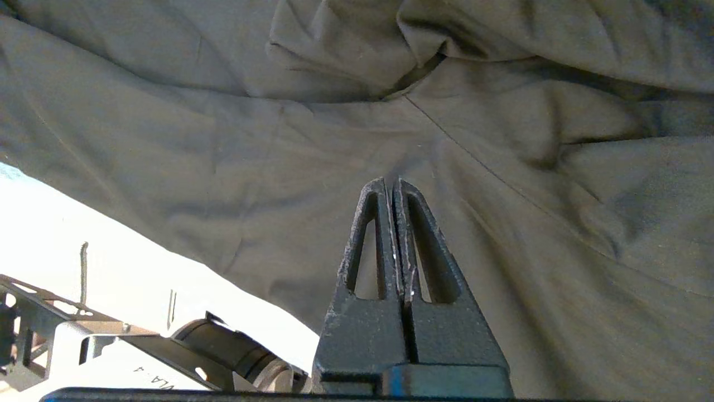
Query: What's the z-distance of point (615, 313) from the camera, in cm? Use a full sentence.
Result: From the viewpoint of this photo, point (615, 313) is 17.1 cm away.
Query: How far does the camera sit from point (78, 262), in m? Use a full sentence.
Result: Point (78, 262) lies at roughly 1.183 m from the camera.
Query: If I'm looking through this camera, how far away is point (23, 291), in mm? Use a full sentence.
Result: The distance between the lens and point (23, 291) is 544 mm.
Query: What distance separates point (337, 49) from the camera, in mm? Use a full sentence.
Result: The z-distance from the camera to point (337, 49) is 202 mm.
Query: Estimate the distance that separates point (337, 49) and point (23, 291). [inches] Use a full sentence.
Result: A string stretched from point (337, 49) to point (23, 291) would measure 25.4 in.
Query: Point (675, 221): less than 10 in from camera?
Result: Yes
